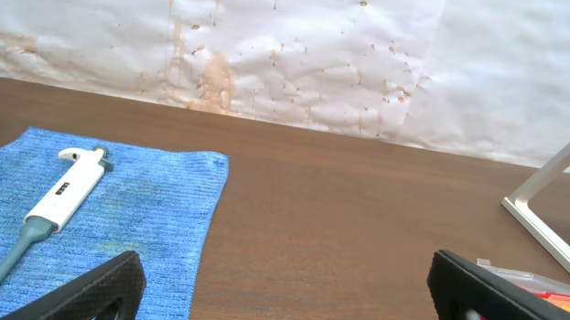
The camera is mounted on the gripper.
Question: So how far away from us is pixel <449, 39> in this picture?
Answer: Around 56.3 cm.

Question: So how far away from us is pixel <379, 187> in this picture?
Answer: Around 48.2 cm.

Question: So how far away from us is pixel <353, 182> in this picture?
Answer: Around 48.2 cm.

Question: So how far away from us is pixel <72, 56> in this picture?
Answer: Around 57.5 cm.

